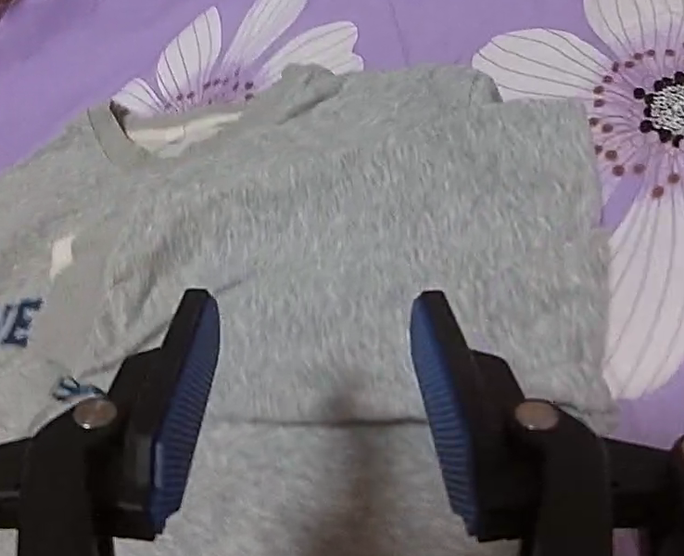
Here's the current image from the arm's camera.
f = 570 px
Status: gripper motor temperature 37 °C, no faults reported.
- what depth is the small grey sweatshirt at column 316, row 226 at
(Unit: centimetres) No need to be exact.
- 26 centimeters
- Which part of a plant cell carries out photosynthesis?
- The chloroplast
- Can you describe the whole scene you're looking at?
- A grey top with dark blue lettering is laid out on a purple cloth printed with large white flowers. My two black gripper jaws, with blue ridged pads, are open above it.
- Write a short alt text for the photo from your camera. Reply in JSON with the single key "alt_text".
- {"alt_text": "A robot gripper's open jaws above a grey top lying on a purple floral cloth"}
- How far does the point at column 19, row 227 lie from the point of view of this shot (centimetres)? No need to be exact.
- 34 centimeters
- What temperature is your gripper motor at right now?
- My gripper motor is at 37 °C.
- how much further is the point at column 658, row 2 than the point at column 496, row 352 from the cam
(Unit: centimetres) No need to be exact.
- 8 centimeters
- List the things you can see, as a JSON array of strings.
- ["grey top", "purple floral cloth", "two black gripper jaws with blue pads"]
